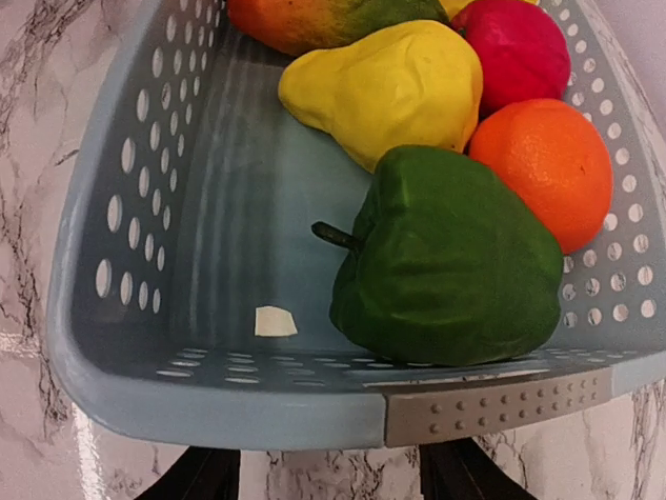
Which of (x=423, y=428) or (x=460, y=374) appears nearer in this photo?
(x=423, y=428)

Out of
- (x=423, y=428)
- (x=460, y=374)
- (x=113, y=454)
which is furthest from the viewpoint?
(x=113, y=454)

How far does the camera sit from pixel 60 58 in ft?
0.465

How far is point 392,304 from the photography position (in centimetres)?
9.9

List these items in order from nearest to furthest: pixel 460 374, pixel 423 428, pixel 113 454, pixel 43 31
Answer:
pixel 423 428, pixel 460 374, pixel 113 454, pixel 43 31

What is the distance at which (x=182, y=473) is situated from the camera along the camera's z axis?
6.4 cm

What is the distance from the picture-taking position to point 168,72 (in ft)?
0.323

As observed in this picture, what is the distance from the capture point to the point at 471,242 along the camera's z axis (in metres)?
0.100

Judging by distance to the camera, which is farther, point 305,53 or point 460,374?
point 305,53

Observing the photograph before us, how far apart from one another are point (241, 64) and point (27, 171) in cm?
12.0

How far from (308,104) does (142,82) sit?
0.255 feet

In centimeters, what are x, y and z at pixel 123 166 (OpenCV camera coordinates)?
(-5.2, -2.0, 7.8)

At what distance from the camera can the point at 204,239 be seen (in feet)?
0.463

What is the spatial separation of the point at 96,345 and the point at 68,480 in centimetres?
10.8

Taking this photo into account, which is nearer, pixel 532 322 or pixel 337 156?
pixel 532 322

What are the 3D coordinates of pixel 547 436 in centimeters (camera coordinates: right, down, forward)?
(12.8, 11.0, 17.0)

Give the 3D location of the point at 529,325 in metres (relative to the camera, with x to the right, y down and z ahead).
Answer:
(0.063, 0.024, 0.102)

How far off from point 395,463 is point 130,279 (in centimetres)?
13.4

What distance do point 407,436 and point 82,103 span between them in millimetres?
193

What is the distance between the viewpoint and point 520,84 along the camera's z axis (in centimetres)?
14.6

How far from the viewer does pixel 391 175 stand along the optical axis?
0.347ft

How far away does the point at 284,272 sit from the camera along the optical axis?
0.485 ft

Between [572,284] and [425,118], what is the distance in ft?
0.391
